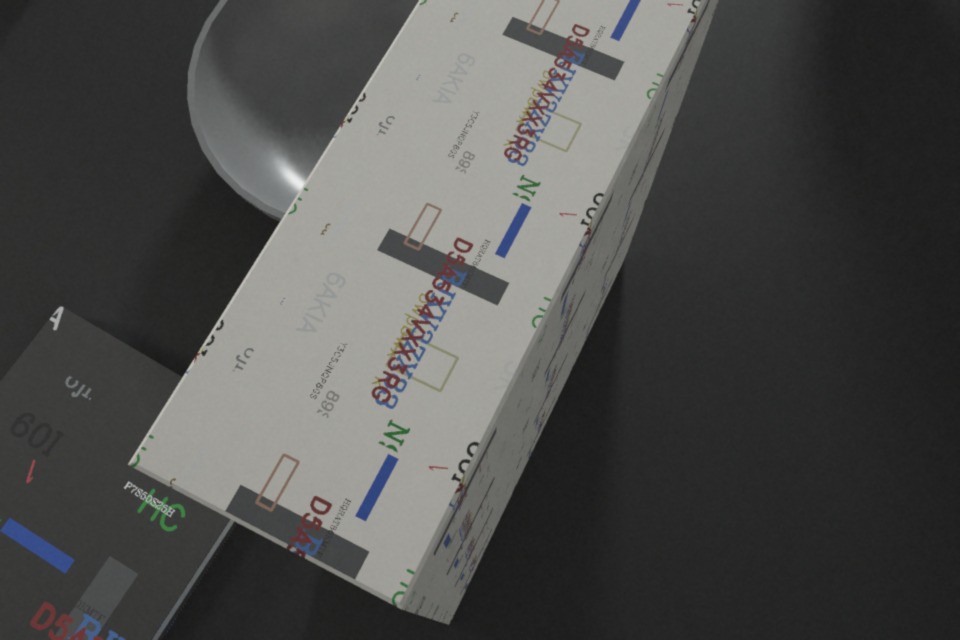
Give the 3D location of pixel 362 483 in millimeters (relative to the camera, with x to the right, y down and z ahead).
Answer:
(-21, 30, 162)

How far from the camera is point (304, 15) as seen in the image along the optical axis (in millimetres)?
428

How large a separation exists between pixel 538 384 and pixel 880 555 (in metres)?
0.208

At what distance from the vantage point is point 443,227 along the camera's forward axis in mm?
179

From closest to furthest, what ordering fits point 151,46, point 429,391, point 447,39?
point 429,391
point 447,39
point 151,46

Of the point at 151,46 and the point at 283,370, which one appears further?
the point at 151,46

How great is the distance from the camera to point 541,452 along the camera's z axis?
0.374 meters

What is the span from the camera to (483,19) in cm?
19.6

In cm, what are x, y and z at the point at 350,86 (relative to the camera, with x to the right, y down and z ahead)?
(-6.2, -11.2, 43.0)

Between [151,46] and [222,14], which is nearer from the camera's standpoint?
[222,14]

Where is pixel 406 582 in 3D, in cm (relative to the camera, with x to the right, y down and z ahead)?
(-1.3, 4.6, 15.6)

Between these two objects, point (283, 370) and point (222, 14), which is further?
point (222, 14)

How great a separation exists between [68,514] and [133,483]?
27 mm

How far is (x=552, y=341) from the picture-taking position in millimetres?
213

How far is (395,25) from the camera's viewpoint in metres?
0.435

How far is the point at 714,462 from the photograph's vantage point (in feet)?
1.219

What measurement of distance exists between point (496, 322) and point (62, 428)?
264 millimetres

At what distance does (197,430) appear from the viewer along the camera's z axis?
0.544 ft

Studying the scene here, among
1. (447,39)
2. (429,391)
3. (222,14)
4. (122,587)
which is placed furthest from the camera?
(222,14)

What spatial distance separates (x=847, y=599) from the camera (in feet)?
1.158

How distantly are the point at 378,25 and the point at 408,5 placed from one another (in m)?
0.018

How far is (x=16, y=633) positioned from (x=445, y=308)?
26.6cm

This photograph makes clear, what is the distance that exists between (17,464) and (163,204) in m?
0.130
